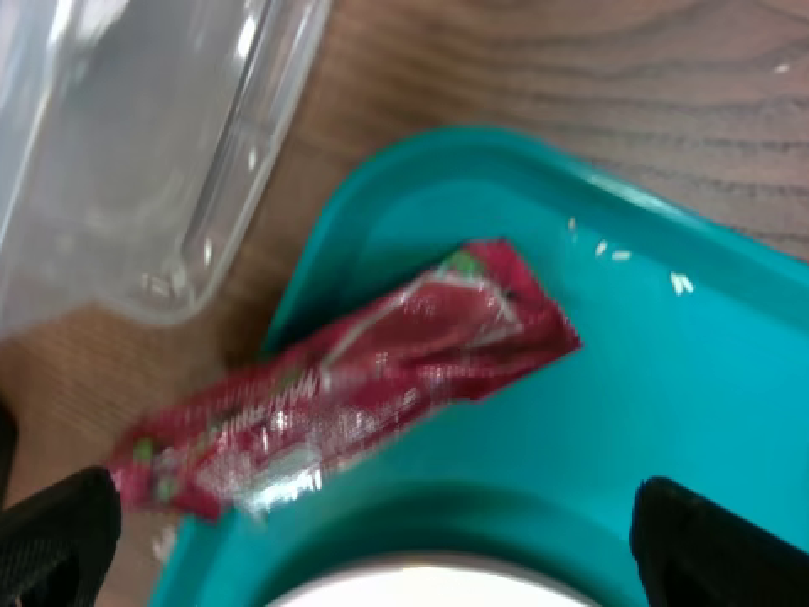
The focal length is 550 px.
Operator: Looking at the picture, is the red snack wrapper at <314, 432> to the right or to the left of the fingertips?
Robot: left
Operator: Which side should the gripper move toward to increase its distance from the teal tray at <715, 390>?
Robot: left
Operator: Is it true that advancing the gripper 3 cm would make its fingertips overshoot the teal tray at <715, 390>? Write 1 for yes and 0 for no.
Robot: 0
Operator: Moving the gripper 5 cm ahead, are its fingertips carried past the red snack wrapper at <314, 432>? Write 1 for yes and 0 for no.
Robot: 0
